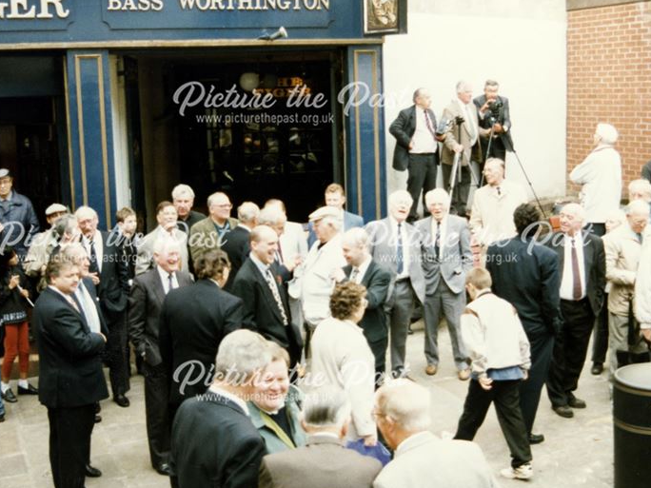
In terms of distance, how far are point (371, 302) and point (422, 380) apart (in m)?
2.26

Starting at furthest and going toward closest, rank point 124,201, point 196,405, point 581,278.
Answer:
point 124,201, point 581,278, point 196,405

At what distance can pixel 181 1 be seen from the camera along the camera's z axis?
11235mm

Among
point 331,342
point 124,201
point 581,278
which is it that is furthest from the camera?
point 124,201

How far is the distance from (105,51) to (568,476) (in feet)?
22.7

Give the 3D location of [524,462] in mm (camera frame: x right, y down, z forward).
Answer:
(1558, 1712, 7479)

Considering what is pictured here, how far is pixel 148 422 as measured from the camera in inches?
307

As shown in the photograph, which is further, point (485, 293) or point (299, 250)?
point (299, 250)

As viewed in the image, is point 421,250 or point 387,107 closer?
point 421,250

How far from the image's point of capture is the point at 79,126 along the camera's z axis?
10.9m

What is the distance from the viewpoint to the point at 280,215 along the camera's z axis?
918cm

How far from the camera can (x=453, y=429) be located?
8670mm

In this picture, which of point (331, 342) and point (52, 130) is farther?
point (52, 130)

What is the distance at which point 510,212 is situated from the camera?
11.0m

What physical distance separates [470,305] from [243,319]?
72.1 inches

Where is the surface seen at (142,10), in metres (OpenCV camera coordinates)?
(-2.15, -2.74, 11.07)

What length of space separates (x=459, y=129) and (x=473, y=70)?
1.60 metres

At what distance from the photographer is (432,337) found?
1030 centimetres

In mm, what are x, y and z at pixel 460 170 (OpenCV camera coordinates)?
(1824, -994, 12934)

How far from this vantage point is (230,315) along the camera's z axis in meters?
6.79

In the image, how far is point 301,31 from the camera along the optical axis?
11.9 m

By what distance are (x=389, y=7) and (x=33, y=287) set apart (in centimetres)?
549

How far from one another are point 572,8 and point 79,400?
435 inches
